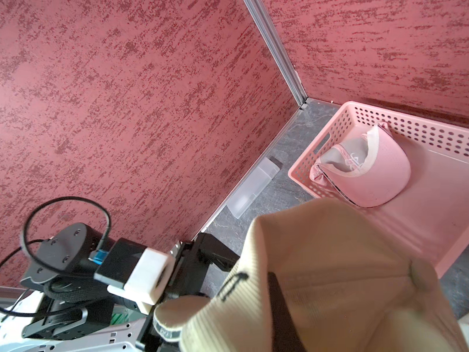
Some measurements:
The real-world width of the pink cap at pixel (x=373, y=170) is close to 16.1 centimetres.
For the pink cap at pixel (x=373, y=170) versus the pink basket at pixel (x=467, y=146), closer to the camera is the pink basket.
